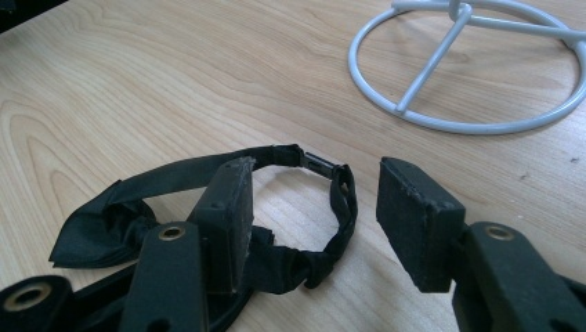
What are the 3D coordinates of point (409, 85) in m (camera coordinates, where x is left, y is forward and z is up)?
(-0.071, 0.182, 0.049)

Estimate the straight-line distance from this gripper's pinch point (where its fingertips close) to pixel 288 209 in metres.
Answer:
0.038

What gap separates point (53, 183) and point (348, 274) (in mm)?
182

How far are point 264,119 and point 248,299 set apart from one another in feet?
0.336

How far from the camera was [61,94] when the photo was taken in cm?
23.7

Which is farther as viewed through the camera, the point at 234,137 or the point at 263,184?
the point at 234,137

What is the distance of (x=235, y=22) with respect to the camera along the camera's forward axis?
0.853ft

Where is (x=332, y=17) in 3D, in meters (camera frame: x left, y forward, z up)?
(-0.032, 0.240, 0.119)

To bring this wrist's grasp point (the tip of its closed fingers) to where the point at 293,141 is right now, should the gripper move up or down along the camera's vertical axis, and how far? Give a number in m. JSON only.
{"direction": "up", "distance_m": 0.020}

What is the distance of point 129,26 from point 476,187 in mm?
321

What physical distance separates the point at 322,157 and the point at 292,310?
0.251 ft

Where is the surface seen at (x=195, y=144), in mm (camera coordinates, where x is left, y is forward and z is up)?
(58, 180, 13)

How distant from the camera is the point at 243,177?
3.49 inches

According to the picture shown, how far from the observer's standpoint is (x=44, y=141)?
206 millimetres

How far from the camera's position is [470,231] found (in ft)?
0.220

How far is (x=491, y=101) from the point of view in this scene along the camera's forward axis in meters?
0.165

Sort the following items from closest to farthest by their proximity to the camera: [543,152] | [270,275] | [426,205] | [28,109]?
[426,205]
[270,275]
[543,152]
[28,109]

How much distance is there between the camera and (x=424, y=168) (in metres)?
0.147

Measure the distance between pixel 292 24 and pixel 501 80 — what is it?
0.154 metres

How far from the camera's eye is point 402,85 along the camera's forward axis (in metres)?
0.183

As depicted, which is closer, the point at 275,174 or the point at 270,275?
the point at 270,275

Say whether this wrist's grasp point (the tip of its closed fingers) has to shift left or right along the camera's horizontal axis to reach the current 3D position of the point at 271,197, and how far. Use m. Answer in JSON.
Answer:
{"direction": "left", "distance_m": 0.019}

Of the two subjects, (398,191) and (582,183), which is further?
(582,183)

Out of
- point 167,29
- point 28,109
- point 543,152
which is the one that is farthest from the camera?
point 167,29

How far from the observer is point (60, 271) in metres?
0.145

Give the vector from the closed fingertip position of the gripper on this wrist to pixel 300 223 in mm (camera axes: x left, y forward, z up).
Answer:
(5, 29, -20)

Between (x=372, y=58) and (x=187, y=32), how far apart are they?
6.51 inches
